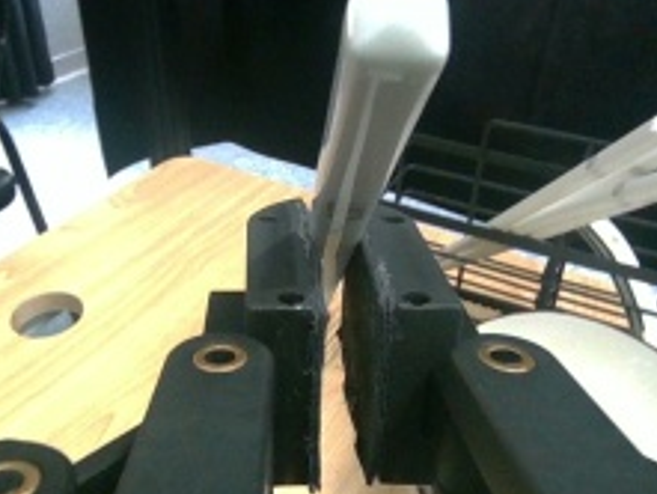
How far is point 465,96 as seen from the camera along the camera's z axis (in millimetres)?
1319

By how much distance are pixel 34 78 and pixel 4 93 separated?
0.472 ft

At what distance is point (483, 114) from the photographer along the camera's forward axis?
4.315 feet

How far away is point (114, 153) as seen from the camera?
1511mm

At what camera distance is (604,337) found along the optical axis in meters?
0.290

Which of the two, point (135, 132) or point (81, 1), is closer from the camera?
point (81, 1)

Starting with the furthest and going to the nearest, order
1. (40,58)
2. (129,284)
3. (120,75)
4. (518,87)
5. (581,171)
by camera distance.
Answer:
(40,58) → (120,75) → (518,87) → (129,284) → (581,171)

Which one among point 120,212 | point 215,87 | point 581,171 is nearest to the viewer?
point 581,171

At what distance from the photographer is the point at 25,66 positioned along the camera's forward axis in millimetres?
2287

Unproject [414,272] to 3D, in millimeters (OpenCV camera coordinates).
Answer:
(11, 3, 87)

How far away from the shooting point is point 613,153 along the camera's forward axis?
0.748ft

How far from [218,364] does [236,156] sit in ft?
5.975

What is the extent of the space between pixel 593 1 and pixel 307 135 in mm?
678

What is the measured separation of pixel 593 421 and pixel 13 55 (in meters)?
2.556

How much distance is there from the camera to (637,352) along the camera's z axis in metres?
0.286

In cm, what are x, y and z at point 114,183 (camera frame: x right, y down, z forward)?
(-63.0, -18.8, 184.3)

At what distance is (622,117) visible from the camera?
119.2cm

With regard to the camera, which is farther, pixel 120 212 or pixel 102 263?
pixel 120 212

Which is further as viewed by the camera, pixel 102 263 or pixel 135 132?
pixel 135 132

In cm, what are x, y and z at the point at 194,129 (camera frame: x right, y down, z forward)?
(-34.8, -30.4, 164.2)

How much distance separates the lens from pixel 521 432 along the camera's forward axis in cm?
6.4

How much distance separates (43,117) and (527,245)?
2.271 m

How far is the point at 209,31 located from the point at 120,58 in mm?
232
